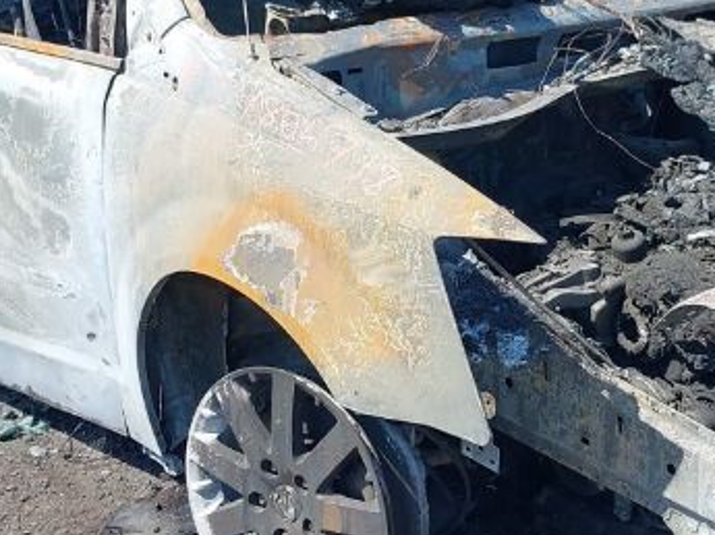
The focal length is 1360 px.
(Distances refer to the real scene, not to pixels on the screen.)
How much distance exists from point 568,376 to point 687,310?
372 millimetres

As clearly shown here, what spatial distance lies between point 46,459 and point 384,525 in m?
1.55

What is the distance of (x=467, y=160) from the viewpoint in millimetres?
3536

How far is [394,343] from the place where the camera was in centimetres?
263

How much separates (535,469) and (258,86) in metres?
1.28

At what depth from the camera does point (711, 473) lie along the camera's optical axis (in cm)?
249

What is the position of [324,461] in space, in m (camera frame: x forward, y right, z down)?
(3.02, -0.07, 0.42)

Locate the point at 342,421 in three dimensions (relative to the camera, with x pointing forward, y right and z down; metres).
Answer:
(2.91, -0.03, 0.32)

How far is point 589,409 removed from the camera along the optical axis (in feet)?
8.86

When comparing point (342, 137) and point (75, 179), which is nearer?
point (342, 137)

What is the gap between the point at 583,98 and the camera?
3575 millimetres

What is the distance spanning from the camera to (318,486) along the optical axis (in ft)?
10.0

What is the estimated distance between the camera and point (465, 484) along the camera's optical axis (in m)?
3.23

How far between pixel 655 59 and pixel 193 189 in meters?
1.28

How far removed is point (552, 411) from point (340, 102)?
30.8 inches

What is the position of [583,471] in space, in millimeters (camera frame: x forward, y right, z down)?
(2763, 458, 412)

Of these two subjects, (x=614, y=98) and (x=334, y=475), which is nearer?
(x=334, y=475)

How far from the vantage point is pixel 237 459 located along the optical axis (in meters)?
3.22

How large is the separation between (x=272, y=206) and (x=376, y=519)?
702 millimetres

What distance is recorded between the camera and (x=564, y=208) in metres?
3.59

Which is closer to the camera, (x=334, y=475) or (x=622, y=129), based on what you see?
(x=334, y=475)
